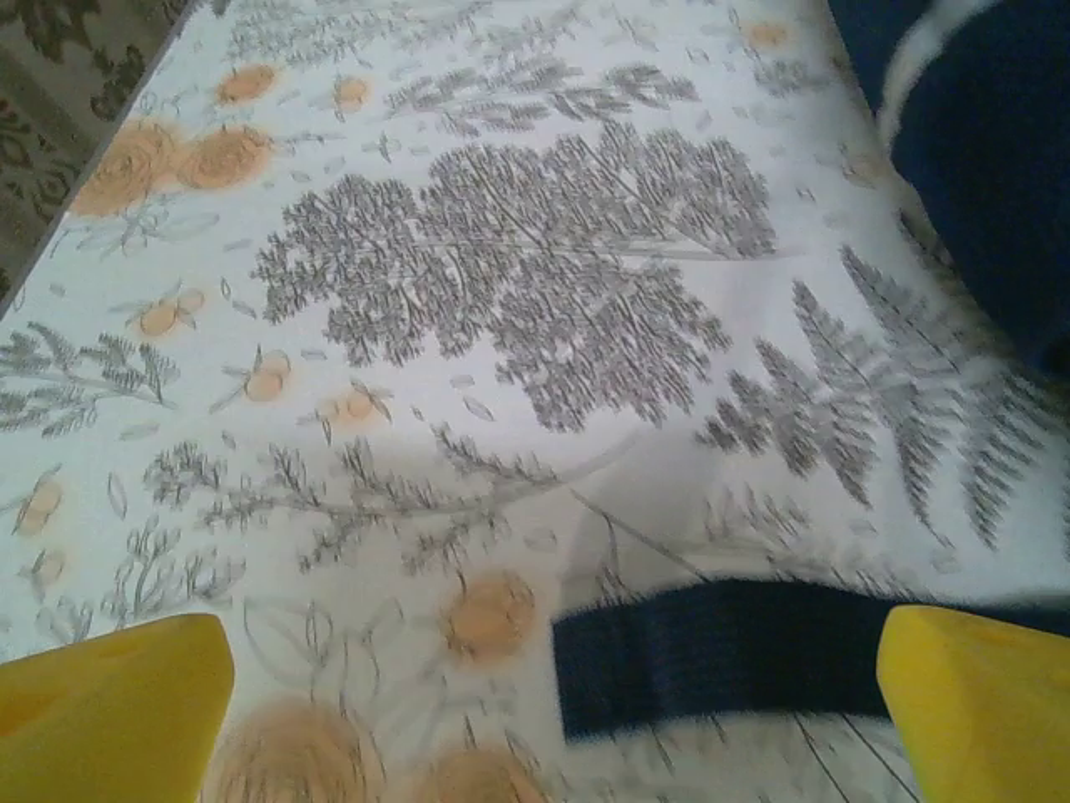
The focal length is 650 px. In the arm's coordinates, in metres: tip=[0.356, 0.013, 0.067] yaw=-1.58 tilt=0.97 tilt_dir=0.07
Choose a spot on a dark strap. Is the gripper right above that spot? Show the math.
Dark strap: at (719, 661)
Going straight down, the gripper lands at: (581, 681)
Gap right in the picture ≈ 0.028 m
Gap up in the picture ≈ 0.002 m
Picture right, in the arm's axes = (cos(yaw), sin(yaw)) = (cos(-1.58), sin(-1.58)) = (-0.009, -1.000)
Picture up, in the arm's axes = (-sin(yaw), cos(yaw)) = (1.000, -0.009)
Move = gap right * picture right + gap up * picture up = 0.028 * (-0.009, -1.000) + 0.002 * (1.000, -0.009) = (0.002, -0.028) m
Target = tip + move = (0.356, 0.013) + (0.002, -0.028) = (0.358, -0.015) m
Length of the move = sqrt(0.002^2 + (-0.028)^2) = 0.028 m
Lined up (within 0.02 m)? 0.028 >= 0.02, so no
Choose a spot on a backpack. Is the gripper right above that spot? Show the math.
Backpack: at (987, 151)
Going straight down, the gripper lands at: (581, 681)
Gap right in the picture ≈ 0.095 m
Gap up in the picture ≈ 0.100 m
Picture right, in the arm's axes = (cos(yaw), sin(yaw)) = (cos(-1.58), sin(-1.58)) = (-0.009, -1.000)
Picture up, in the arm's axes = (-sin(yaw), cos(yaw)) = (1.000, -0.009)
Move = gap right * picture right + gap up * picture up = 0.095 * (-0.009, -1.000) + 0.100 * (1.000, -0.009) = (0.099, -0.096) m
Target = tip + move = (0.356, 0.013) + (0.099, -0.096) = (0.455, -0.083) m
Length of the move = sqrt(0.099^2 + (-0.096)^2) = 0.138 m
Lined up (within 0.02 m)? 0.138 >= 0.02, so no
